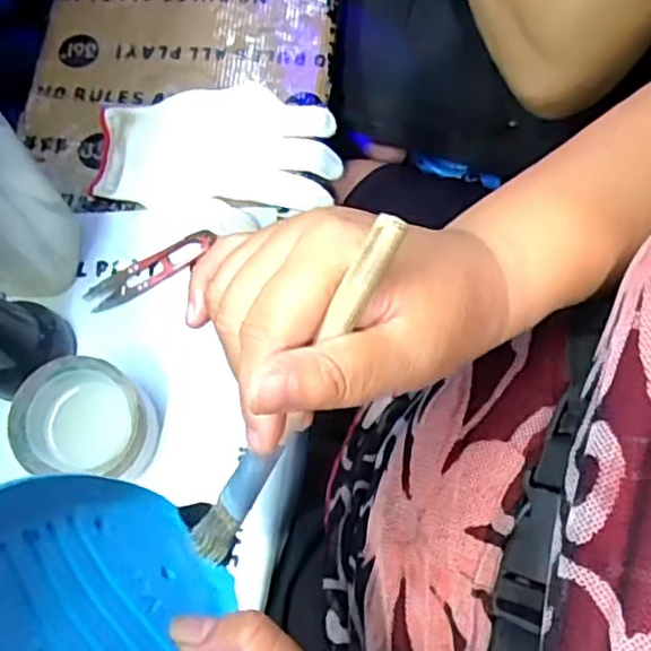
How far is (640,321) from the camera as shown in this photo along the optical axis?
233mm

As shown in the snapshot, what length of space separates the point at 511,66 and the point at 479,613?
380mm

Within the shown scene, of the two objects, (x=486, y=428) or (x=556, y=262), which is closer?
(x=556, y=262)

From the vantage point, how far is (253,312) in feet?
0.754

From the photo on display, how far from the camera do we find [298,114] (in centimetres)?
56.2

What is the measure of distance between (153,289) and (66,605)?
339mm

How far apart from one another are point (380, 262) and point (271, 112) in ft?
1.251

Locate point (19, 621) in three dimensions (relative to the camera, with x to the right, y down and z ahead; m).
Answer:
(-0.080, 0.077, 0.180)

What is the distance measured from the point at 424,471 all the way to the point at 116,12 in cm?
50.1

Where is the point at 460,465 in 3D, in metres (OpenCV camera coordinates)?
(0.059, 0.061, 0.302)

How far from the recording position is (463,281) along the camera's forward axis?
0.252m

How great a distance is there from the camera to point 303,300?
22.6cm

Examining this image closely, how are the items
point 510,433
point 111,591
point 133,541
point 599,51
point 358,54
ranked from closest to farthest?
point 111,591 → point 133,541 → point 510,433 → point 599,51 → point 358,54

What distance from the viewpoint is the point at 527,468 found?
282mm

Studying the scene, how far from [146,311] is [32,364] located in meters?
0.087

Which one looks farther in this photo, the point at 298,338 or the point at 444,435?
the point at 444,435

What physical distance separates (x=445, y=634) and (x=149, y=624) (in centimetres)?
12.3

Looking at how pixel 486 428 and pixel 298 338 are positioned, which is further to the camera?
pixel 486 428

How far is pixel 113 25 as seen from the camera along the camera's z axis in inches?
23.57

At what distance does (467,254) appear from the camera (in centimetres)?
26.0

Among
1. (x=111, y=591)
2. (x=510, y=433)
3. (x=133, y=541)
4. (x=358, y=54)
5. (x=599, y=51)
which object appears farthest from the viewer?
(x=358, y=54)

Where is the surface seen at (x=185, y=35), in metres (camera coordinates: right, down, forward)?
(-0.120, -0.249, 0.591)

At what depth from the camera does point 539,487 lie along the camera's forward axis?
272 mm
